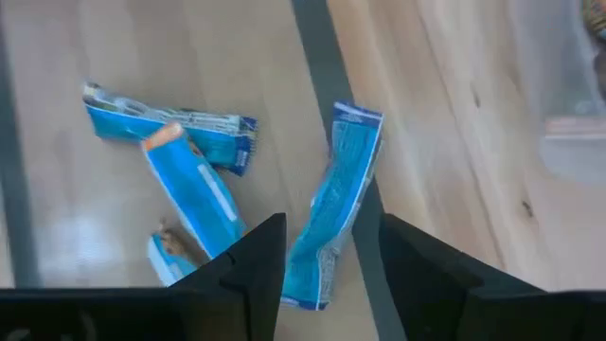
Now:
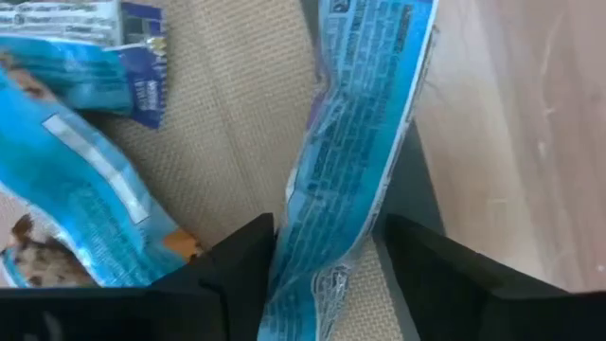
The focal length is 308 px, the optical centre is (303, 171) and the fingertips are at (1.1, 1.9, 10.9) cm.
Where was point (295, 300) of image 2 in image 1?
[310, 261]
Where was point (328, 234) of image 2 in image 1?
[328, 225]
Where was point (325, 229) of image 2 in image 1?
[327, 223]
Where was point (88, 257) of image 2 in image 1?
[203, 238]
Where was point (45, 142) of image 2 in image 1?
[195, 176]
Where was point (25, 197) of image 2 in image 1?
[177, 202]
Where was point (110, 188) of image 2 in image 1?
[217, 202]
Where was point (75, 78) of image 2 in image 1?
[212, 147]
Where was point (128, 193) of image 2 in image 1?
[227, 206]
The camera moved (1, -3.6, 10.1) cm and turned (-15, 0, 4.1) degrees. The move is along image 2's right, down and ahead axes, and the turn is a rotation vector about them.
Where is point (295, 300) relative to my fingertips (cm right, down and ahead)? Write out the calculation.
Match in image 1: (310, 261)
Lens distortion: small
Corrected for the turn = (310, 261) rotated by (15, 0, -4.1) degrees = (313, 177)
Parallax in y = 177 - 300 = -123 px
Pixels from centre = 177 - 171 = 6 px
Depth = (focal length * move down - pixels from centre * move ahead) / parallax = (308 * (-3.6) - 6 * 10.1) / (-123) = (-1108.8 - 60.6) / (-123) = -1169.4 / (-123) = 9.5 cm
Right of the camera = (x - centre x) * depth / focal length = (295 - 303) * 9.5 / 308 = -0.2 cm
Down from the camera = (y - centre y) * depth / focal length = (300 - 171) * 9.5 / 308 = 4.0 cm
From the fingertips = (right, down, depth) - fingertips = (-0.2, 4.0, 9.5) - (1.1, 1.9, 10.9) = (-1.3, 2.1, -1.4) cm
Between the fingers? maybe
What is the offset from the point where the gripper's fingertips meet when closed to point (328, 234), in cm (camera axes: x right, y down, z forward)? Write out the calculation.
Match in image 1: (328, 225)
Lens distortion: small
Corrected for the turn = (328, 225) rotated by (15, 0, -4.1) degrees = (329, 142)
Parallax in y = 142 - 234 = -92 px
Pixels from centre = 142 - 171 = -29 px
Depth = (focal length * move down - pixels from centre * move ahead) / parallax = (308 * (-3.6) - (-29) * 10.1) / (-92) = (-1108.8 - (-292.9)) / (-92) = -815.9 / (-92) = 8.9 cm
Right of the camera = (x - centre x) * depth / focal length = (328 - 303) * 8.9 / 308 = 0.7 cm
Down from the camera = (y - centre y) * depth / focal length = (234 - 171) * 8.9 / 308 = 1.8 cm
From the fingertips = (right, down, depth) - fingertips = (0.7, 1.8, 8.9) - (1.1, 1.9, 10.9) = (-0.4, -0.1, -2.0) cm
Between the fingers? yes
